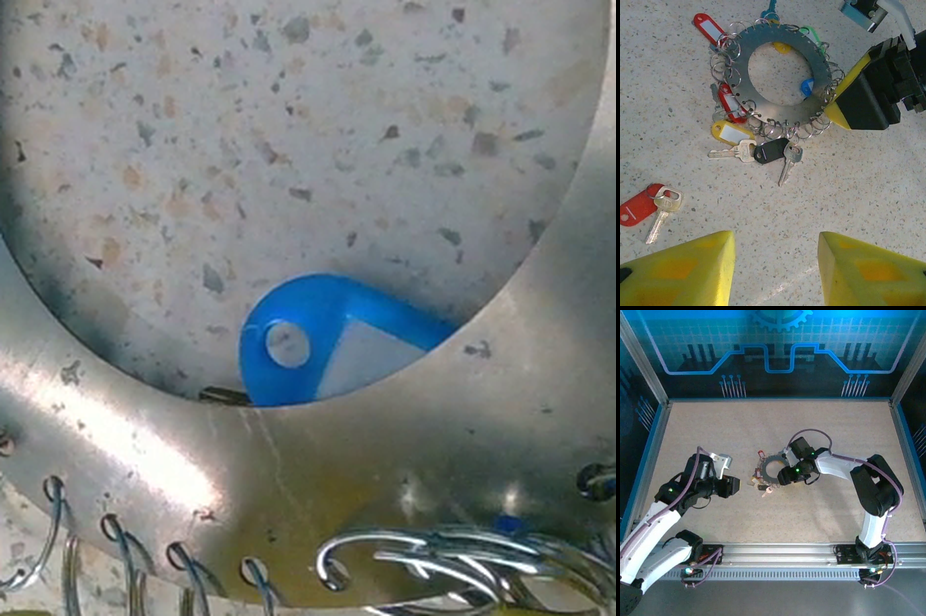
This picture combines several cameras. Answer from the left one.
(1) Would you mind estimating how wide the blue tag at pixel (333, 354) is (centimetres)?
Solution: 1.5 centimetres
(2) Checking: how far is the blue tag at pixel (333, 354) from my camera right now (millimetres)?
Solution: 99 millimetres
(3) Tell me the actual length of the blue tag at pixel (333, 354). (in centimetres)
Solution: 2.6 centimetres
